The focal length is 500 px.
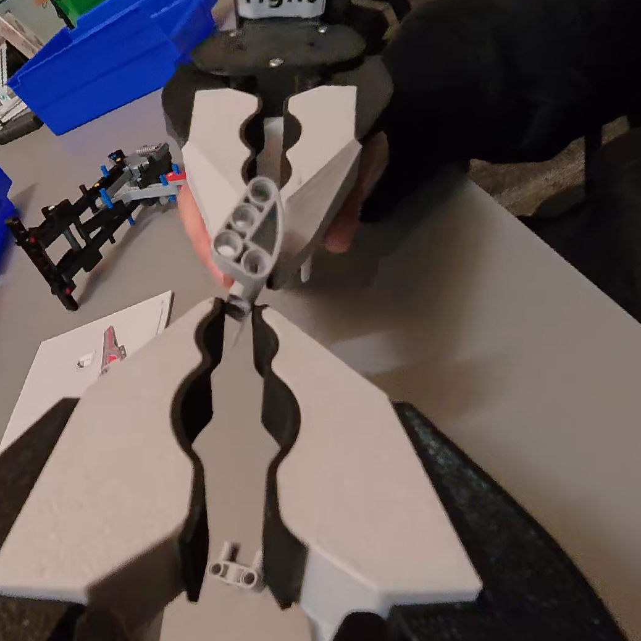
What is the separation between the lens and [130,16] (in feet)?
2.119

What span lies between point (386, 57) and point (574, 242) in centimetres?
14.5

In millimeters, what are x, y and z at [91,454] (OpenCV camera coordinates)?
(-39, 23, 77)

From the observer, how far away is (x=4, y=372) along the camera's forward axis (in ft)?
1.195

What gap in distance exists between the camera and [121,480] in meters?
0.073

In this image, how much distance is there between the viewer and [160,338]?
0.366 ft

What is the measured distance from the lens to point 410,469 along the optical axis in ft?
0.274

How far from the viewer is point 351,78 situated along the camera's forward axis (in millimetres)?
210

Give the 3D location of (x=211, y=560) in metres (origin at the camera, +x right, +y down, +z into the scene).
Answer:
(-0.047, 0.103, 0.201)

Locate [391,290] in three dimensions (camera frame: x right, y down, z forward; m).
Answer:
(0.035, -0.014, 0.274)

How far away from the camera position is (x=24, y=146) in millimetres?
858

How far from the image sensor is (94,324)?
359 millimetres

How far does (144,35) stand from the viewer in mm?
666
